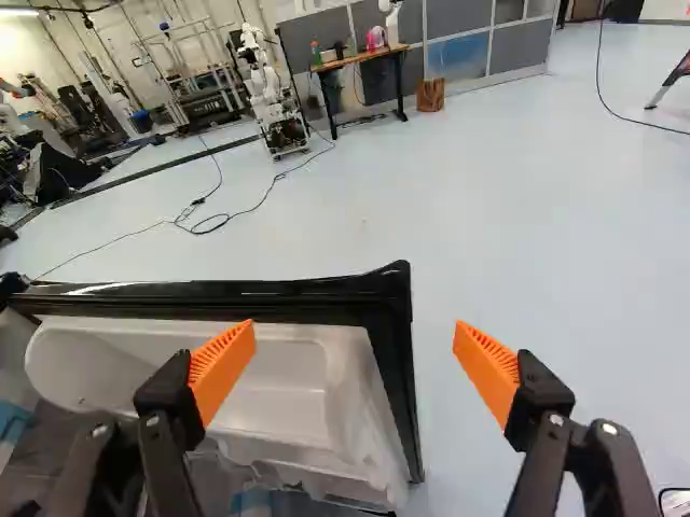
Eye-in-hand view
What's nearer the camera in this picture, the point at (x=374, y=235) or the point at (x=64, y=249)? point at (x=374, y=235)
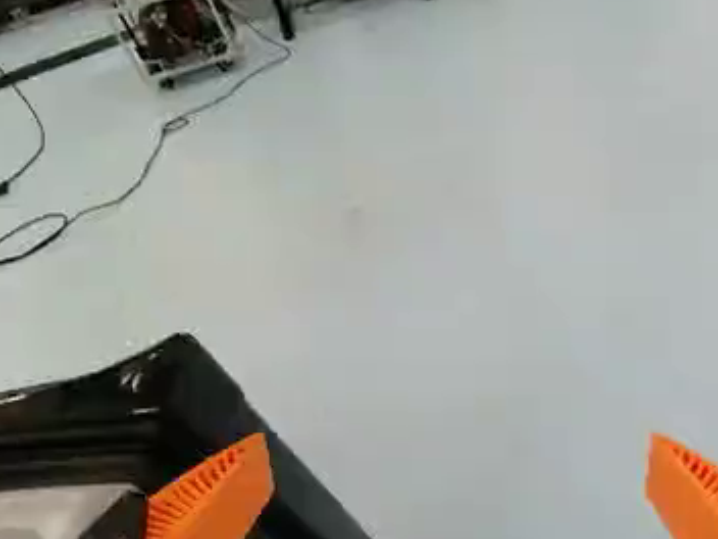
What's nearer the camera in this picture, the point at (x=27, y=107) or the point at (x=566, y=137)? point at (x=566, y=137)
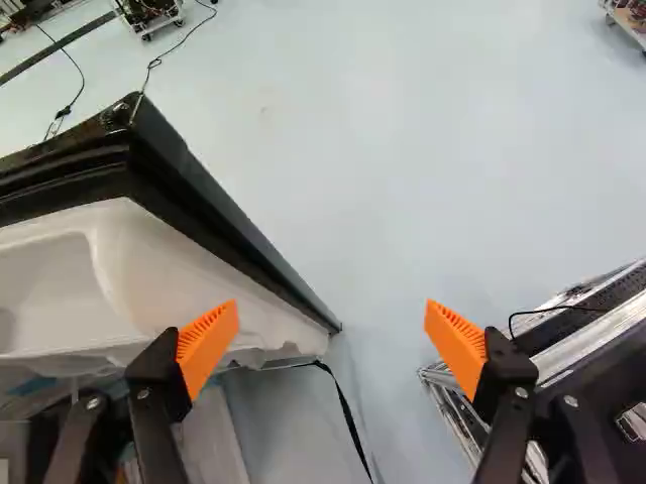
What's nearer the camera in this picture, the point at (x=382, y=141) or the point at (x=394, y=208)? point at (x=394, y=208)
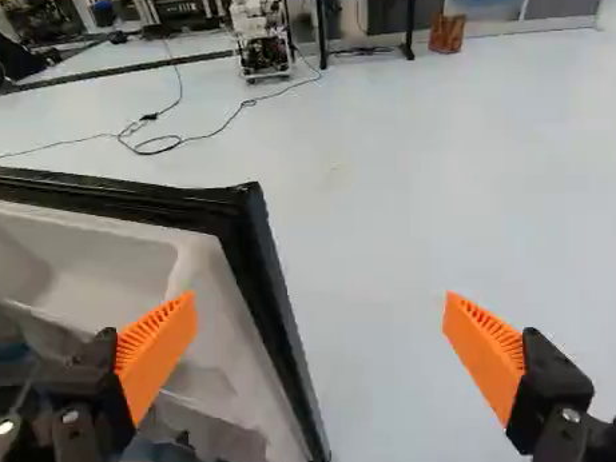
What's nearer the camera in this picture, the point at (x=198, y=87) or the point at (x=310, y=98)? point at (x=310, y=98)
